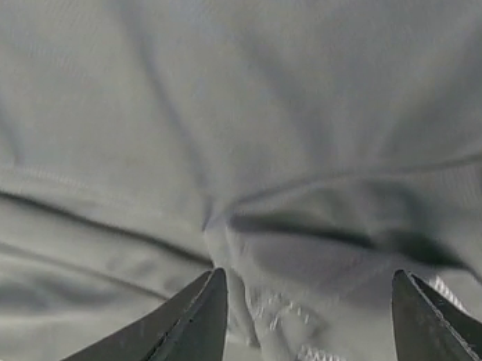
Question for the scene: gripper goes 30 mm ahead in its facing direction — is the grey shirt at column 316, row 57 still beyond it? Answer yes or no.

Yes

